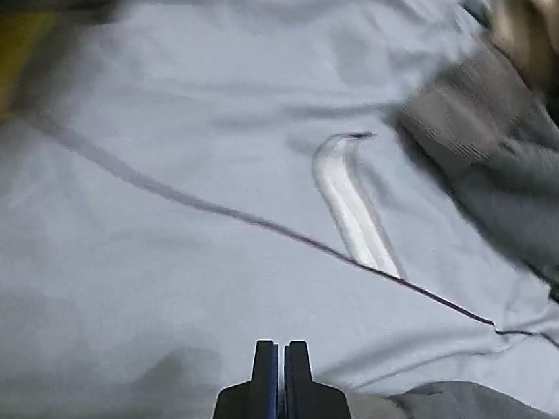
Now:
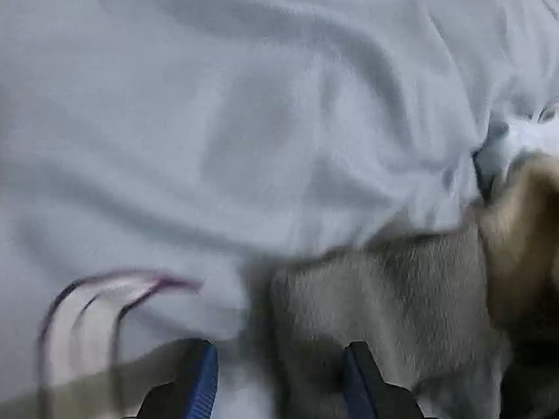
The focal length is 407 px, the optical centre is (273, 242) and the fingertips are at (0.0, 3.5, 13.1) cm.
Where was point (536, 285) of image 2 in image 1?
[548, 58]
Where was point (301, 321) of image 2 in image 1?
[425, 127]
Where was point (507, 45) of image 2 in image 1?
out of view
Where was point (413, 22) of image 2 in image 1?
out of view
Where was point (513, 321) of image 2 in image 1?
[545, 84]
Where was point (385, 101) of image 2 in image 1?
[399, 8]
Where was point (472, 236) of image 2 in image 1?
[483, 48]
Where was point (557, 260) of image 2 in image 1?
[550, 37]
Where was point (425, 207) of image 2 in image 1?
[453, 47]
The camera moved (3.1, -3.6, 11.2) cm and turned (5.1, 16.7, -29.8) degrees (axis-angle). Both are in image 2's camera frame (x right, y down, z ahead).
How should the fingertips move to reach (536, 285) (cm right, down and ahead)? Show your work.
Match in image 1: (548, 58)
Lens distortion: too large to triangulate
Estimated depth: about 18.0 cm
Right of the camera: about 13.8 cm
Down from the camera: about 2.2 cm
From the fingertips = (right, down, depth) - fingertips = (13.8, 2.2, 18.0) - (0.0, 3.5, 13.1) = (13.8, -1.3, 4.9) cm
Between the fingers? no
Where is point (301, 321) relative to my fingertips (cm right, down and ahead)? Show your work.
Match in image 1: (425, 127)
Lens distortion: too large to triangulate
Estimated depth: about 11.9 cm
Right of the camera = (x - centre x) * depth / focal length = (301 - 273) * 11.9 / 407 = 0.8 cm
Down from the camera = (y - centre y) * depth / focal length = (321 - 242) * 11.9 / 407 = 2.3 cm
From the fingertips = (right, down, depth) - fingertips = (0.8, 2.3, 11.9) - (0.0, 3.5, 13.1) = (0.8, -1.2, -1.2) cm
Between the fingers? maybe
